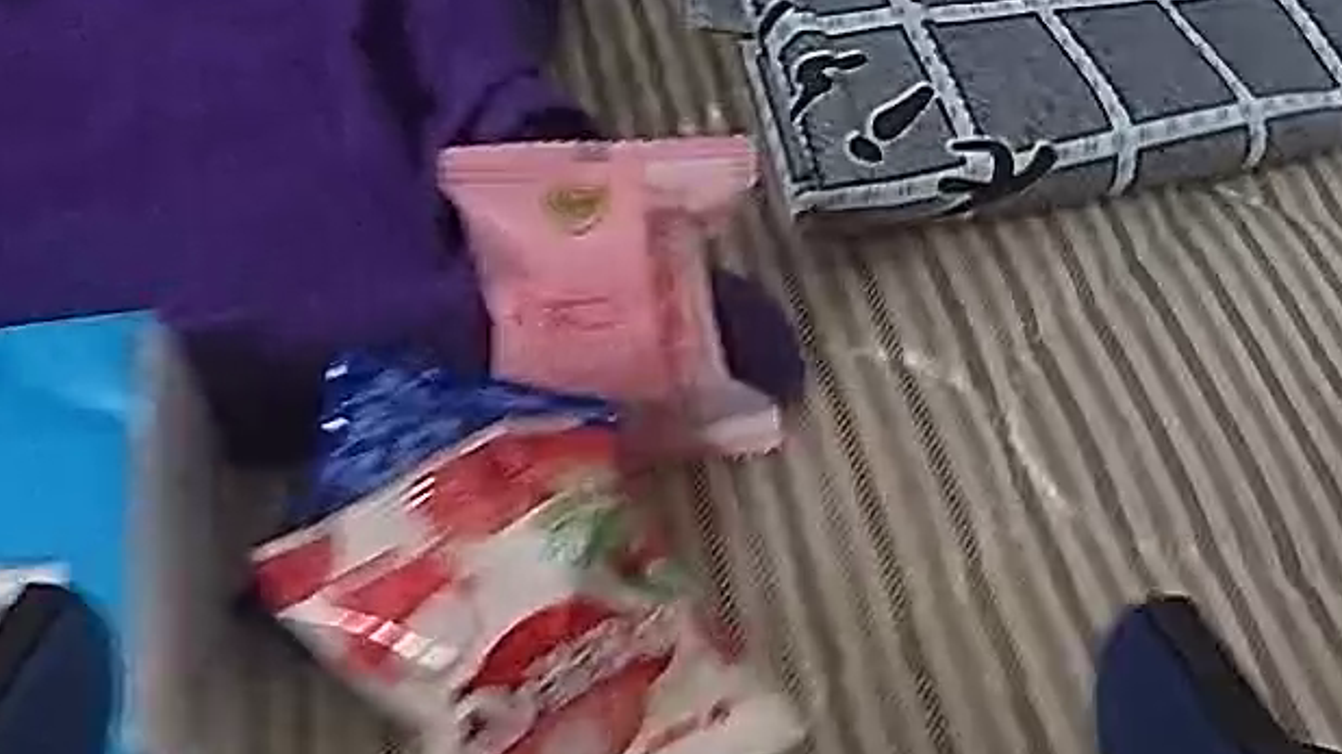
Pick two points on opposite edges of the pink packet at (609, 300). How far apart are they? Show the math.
Physical size ~ 4.4 cm
Opposite edges: (603, 144), (614, 400)
Size in the image = sqrt((614 - 603)**2 + (400 - 144)**2) = 256 px
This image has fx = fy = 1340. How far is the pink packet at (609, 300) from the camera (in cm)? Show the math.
Distance from the camera = focal length * physical size / size in the image = 1340 * 4.4 / 256 = 23.0 cm
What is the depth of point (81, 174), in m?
0.326
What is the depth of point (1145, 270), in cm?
28.5
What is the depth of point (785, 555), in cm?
24.3
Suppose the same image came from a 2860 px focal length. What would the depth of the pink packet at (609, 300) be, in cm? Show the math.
Distance from the camera = focal length * physical size / size in the image = 2860 * 4.4 / 256 = 49.2 cm
